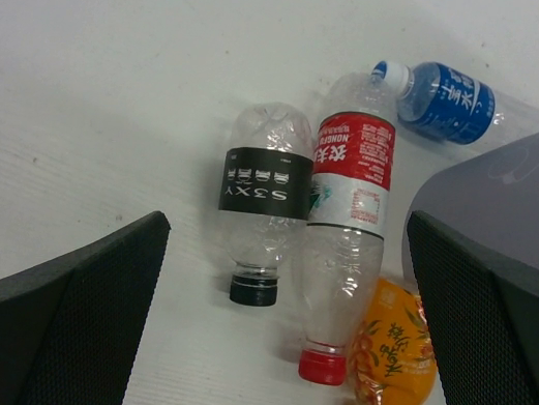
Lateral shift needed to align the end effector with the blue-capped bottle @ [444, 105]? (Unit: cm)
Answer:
13 centimeters to the right.
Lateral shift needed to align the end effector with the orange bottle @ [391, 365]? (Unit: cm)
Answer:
7 centimeters to the right.
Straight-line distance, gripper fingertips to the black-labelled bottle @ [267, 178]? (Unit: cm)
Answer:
11 centimeters.
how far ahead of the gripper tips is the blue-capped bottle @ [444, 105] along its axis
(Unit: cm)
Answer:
20 centimeters.
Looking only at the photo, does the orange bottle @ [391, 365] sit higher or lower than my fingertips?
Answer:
Lower.
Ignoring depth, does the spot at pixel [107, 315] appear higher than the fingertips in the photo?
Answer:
No.
